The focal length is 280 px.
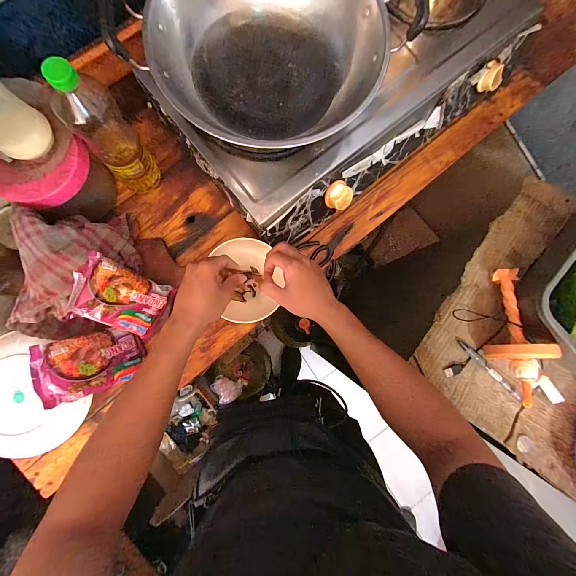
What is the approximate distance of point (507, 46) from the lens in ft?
1.761

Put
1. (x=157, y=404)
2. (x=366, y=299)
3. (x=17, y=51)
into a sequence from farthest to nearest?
(x=366, y=299), (x=17, y=51), (x=157, y=404)

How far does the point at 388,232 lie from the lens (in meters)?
1.482

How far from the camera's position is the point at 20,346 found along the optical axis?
460 millimetres

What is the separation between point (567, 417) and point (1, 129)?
0.899 meters

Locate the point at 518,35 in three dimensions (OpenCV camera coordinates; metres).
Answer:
(0.445, -0.487, 0.534)

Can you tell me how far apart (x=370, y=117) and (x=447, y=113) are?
0.639ft

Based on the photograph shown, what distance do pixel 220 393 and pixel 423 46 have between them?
4.060 feet

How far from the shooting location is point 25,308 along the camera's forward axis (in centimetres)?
43.1

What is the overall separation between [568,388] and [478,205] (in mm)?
777

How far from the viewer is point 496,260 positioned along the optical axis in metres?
0.459

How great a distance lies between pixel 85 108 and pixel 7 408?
462 millimetres

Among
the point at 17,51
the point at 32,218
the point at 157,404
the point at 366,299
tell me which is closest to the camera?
the point at 157,404

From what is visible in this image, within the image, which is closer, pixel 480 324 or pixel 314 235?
pixel 480 324

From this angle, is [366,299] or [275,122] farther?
[366,299]

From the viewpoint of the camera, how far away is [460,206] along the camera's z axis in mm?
1111

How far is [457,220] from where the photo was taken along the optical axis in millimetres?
1133

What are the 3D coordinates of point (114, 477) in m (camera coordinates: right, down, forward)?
(-0.192, 0.210, 0.306)

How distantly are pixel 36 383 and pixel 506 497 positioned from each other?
63.0 centimetres

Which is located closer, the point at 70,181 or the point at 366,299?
the point at 70,181

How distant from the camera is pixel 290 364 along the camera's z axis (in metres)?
1.412

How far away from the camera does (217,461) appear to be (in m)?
0.438

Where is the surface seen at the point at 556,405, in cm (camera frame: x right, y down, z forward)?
(43.0, 18.9, 44.4)
